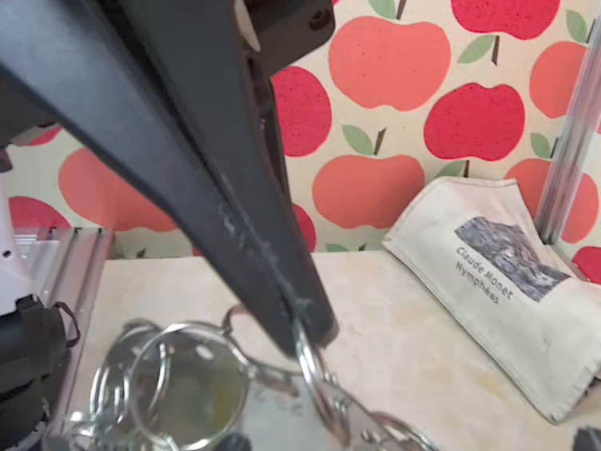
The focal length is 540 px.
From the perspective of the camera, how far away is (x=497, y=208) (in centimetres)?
83.0

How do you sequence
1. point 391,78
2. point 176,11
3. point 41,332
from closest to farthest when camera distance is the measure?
1. point 176,11
2. point 41,332
3. point 391,78

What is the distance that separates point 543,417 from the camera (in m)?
0.61

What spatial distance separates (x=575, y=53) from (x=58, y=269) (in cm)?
80.7

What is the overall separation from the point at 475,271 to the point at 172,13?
678 mm

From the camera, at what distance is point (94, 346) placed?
2.186 feet

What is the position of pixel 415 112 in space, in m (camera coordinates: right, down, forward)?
(0.185, -0.167, 0.811)

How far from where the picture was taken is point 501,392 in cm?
63.4

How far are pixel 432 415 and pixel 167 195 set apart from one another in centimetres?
57.3

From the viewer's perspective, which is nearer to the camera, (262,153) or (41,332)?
(262,153)

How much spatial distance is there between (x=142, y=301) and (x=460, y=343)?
401mm

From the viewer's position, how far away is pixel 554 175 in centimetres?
90.1

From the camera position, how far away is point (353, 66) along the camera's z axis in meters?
0.76

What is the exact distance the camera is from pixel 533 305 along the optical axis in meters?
0.65

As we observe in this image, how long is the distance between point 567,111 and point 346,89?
401 millimetres

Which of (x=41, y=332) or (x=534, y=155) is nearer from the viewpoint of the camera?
(x=41, y=332)

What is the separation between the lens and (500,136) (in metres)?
0.86

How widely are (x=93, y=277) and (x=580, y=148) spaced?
0.76 meters

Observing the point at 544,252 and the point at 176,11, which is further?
the point at 544,252

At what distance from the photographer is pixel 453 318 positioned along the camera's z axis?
733mm

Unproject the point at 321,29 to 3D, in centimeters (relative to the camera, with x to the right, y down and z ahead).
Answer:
(0.7, -5.4, 15.5)

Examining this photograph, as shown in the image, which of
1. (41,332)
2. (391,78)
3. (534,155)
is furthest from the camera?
(534,155)

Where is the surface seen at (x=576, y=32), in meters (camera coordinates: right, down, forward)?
(0.450, -0.293, 0.777)
